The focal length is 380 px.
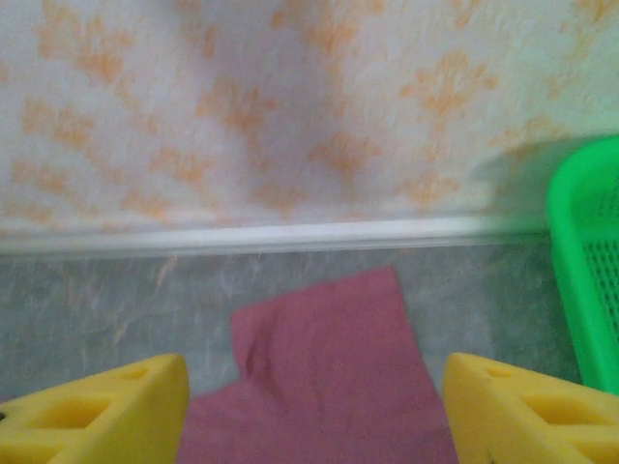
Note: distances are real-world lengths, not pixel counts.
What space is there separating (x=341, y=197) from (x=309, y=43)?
0.17 m

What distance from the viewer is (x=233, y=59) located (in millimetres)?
226

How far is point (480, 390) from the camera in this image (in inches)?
2.92

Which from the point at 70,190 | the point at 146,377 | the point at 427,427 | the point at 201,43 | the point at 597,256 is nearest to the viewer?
the point at 146,377

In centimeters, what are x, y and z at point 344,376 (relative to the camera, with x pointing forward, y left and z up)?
(32.8, -2.7, -12.9)

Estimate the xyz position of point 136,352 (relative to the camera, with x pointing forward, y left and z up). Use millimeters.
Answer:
(367, 173, -121)

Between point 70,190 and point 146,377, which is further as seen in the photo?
point 70,190

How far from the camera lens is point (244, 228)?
1.338 feet

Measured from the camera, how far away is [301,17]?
20.0 centimetres

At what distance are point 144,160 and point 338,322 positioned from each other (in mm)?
222

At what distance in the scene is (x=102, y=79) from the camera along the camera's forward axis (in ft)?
0.79

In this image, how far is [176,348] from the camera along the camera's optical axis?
1.189 ft

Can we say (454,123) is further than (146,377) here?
Yes

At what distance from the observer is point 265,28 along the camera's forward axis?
206 mm

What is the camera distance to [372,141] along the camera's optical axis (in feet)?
0.96

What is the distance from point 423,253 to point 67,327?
1.217 ft

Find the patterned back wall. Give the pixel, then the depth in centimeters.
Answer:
(290, 106), 26.0 centimeters

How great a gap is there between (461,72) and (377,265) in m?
0.19
